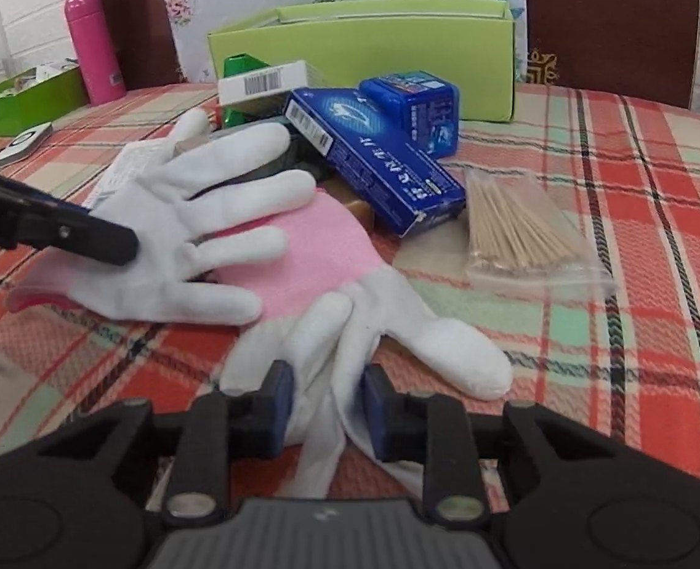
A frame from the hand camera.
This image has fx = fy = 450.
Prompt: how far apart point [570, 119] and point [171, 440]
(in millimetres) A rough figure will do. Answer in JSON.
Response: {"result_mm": 400}

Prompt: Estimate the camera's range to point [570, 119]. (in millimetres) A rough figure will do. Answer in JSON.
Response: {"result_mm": 357}

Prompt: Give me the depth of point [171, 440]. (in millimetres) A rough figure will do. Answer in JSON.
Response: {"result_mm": 87}

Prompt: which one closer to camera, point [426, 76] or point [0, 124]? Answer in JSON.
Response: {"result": "point [426, 76]"}

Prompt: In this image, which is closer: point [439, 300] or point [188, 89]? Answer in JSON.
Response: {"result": "point [439, 300]"}

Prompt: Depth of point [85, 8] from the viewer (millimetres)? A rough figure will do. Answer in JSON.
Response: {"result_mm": 513}

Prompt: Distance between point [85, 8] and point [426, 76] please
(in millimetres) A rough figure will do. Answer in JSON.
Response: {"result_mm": 564}

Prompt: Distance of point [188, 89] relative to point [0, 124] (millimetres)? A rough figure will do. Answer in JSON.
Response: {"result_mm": 350}

